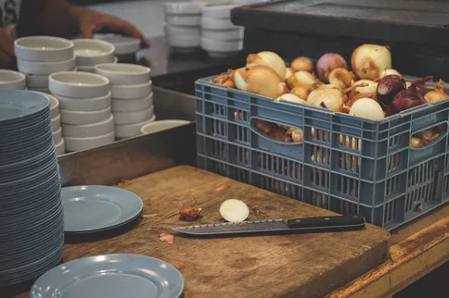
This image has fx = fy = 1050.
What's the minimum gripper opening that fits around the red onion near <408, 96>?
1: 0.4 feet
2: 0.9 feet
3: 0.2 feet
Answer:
3: 0.2 feet
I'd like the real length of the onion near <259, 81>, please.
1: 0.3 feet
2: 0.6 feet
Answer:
1: 0.3 feet
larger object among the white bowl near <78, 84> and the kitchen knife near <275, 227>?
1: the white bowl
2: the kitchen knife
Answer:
2: the kitchen knife
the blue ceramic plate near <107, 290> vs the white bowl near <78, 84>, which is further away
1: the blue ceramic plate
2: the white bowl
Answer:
2: the white bowl
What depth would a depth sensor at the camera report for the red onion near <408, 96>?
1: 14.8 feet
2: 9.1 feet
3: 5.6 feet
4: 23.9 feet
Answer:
3: 5.6 feet
